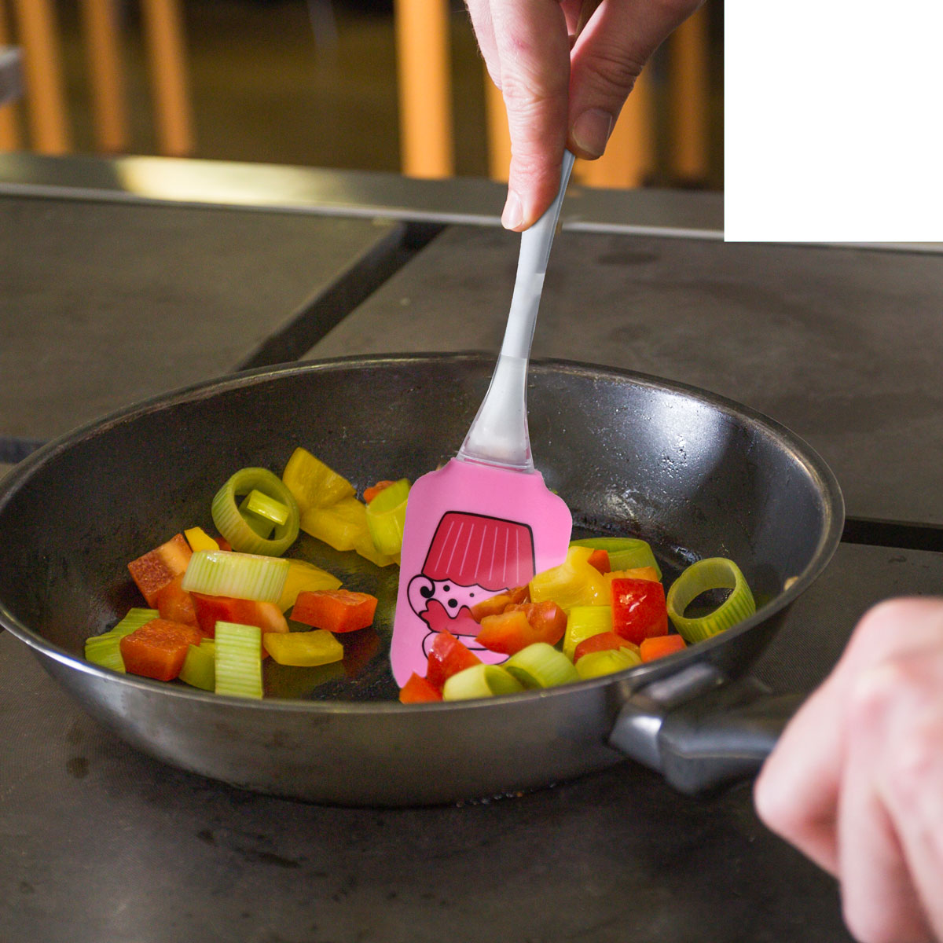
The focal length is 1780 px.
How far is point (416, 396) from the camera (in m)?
0.677
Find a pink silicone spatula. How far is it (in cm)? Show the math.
Pixel: (484, 494)
Opposite edges: (401, 687), (570, 155)
Size in pixels = √((570 − 401)² + (687 − 155)²) = 558 px
Actual size ≈ 19.5 cm
Distance from the camera = focal length × actual size ÷ size in pixels = 1780 × 19.5 ÷ 558 = 62.2 cm
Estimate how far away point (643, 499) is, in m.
0.659
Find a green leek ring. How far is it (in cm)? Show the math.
Pixel: (702, 584)
Opposite edges: (673, 624), (742, 574)
Size in pixels = √((742 − 673)² + (624 − 574)²) = 85 px
Actual size ≈ 2.8 cm
Distance from the camera = focal length × actual size ÷ size in pixels = 1780 × 2.8 ÷ 85 = 58.6 cm
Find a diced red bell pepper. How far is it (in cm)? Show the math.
Pixel: (236, 613)
Opposite edges: (194, 607), (287, 619)
Size in pixels = √((287 − 194)² + (619 − 607)²) = 94 px
Actual size ≈ 3.1 cm
Distance from the camera = focal length × actual size ÷ size in pixels = 1780 × 3.1 ÷ 94 = 58.7 cm
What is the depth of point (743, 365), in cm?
77.7
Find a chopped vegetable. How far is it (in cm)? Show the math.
Pixel: (236, 575)
Opposite edges: (187, 571), (284, 578)
Size in pixels = √((284 − 187)² + (578 − 571)²) = 97 px
Actual size ≈ 3.3 cm
Distance from the camera = focal length × actual size ÷ size in pixels = 1780 × 3.3 ÷ 97 = 60.6 cm
